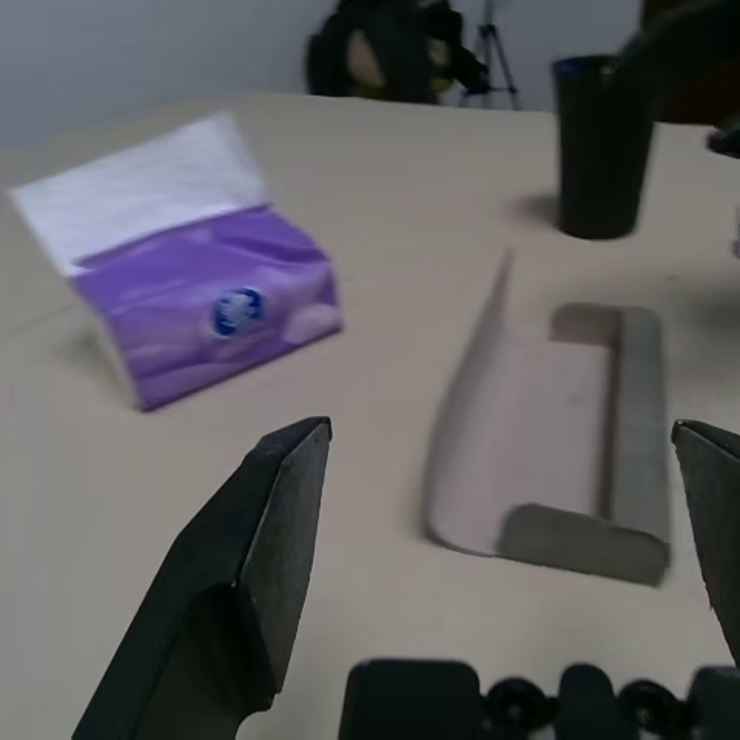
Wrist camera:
- What's the physical length of the black cup?
- Around 12.9 cm.
- gripper aperture needed for the black cup?
- Around 6.0 cm.
- Work out how far the black cup is from the camera's viewpoint.
- Around 38.7 cm.
